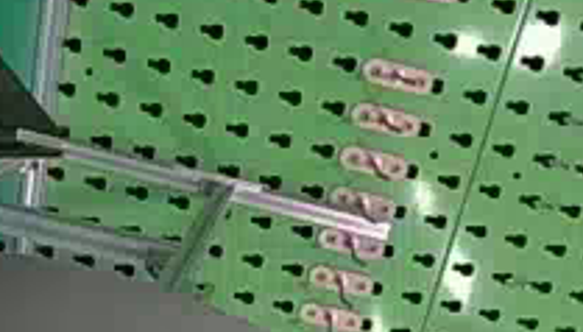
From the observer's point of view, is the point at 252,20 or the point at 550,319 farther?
the point at 550,319

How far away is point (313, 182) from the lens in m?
0.69

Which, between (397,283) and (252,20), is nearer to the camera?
(252,20)

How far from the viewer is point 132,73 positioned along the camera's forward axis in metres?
0.68

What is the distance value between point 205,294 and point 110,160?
194 millimetres

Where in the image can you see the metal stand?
(193, 235)

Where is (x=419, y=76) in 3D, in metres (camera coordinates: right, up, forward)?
(0.142, 0.098, 0.670)

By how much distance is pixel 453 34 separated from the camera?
66.6 cm

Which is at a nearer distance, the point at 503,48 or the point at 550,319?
the point at 503,48

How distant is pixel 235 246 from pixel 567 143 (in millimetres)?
400

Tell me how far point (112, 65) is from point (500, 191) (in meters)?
0.46

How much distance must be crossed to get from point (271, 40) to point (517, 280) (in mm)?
403

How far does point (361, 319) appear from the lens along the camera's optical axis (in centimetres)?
72.5

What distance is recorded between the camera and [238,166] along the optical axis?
0.69 m

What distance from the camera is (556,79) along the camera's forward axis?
2.186ft

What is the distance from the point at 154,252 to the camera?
52.2 cm

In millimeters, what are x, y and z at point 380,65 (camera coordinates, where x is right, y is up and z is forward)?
(99, 109, 669)

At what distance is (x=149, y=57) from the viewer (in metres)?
0.68
